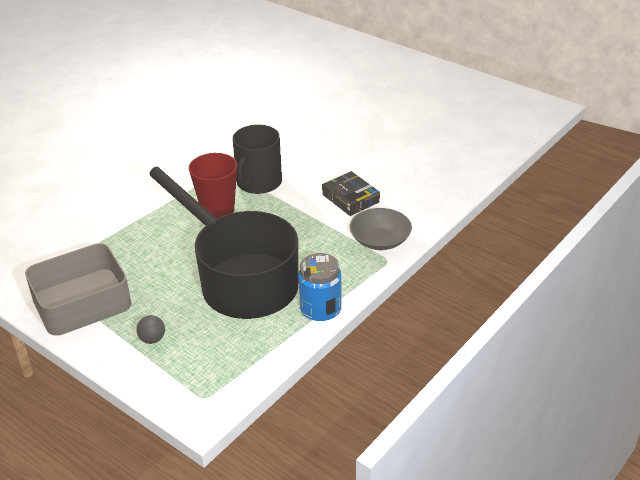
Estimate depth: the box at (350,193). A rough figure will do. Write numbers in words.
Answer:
Six feet.
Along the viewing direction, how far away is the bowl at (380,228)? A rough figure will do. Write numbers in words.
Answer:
Six feet.
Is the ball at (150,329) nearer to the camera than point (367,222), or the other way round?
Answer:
The ball at (150,329).
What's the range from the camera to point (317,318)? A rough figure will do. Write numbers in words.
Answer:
Five feet.
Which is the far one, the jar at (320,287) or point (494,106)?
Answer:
Point (494,106).
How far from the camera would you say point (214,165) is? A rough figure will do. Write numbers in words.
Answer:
Six feet.
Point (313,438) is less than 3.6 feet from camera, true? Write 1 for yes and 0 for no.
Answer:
0
